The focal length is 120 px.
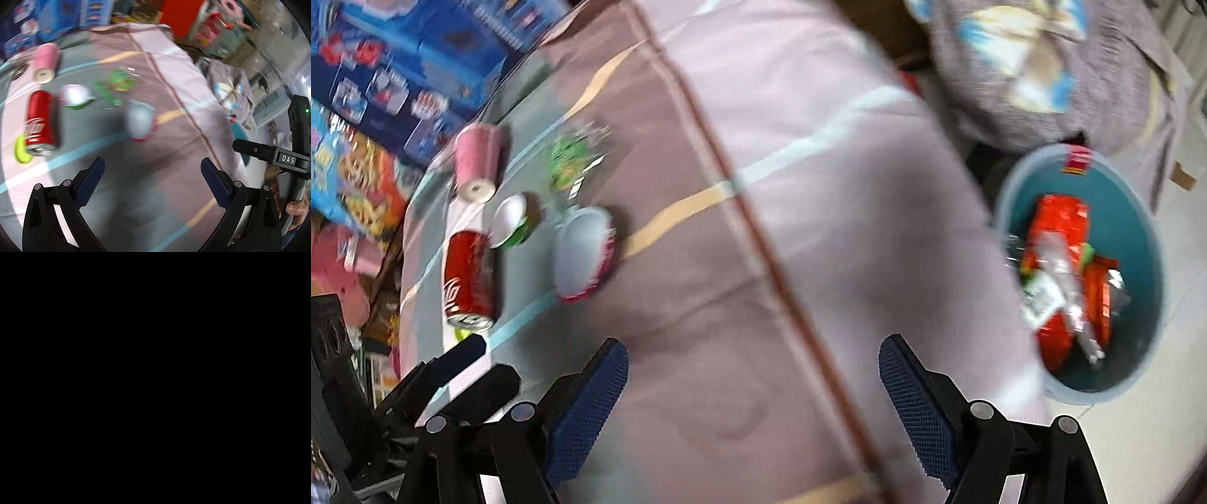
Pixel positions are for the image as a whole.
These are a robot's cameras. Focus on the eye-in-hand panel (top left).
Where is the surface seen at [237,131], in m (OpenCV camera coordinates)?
(0.405, 0.027, 0.464)

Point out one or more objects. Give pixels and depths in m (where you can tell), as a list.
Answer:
- red drink can (42, 123)
- pink paper cup (46, 61)
- green crinkly wrapper (120, 79): 0.206 m

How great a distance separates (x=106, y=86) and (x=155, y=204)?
22.2 centimetres

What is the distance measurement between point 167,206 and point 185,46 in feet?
2.085

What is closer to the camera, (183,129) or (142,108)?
(142,108)

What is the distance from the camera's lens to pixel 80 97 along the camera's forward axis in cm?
17.5

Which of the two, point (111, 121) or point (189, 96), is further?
point (189, 96)

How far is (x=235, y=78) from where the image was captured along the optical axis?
1.501 ft

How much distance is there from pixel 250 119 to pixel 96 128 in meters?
1.982

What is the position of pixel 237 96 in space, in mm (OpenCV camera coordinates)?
(357, -123, 392)

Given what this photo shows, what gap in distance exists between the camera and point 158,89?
26.6 cm

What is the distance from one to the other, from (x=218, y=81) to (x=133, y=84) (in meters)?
0.403

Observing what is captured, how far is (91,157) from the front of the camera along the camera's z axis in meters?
0.161

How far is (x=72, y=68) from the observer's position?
21.8cm

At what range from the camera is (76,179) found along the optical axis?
0.069 metres

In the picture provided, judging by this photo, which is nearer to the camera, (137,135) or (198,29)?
(137,135)

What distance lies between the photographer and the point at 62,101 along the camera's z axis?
15.2 centimetres

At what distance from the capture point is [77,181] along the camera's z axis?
0.219 feet
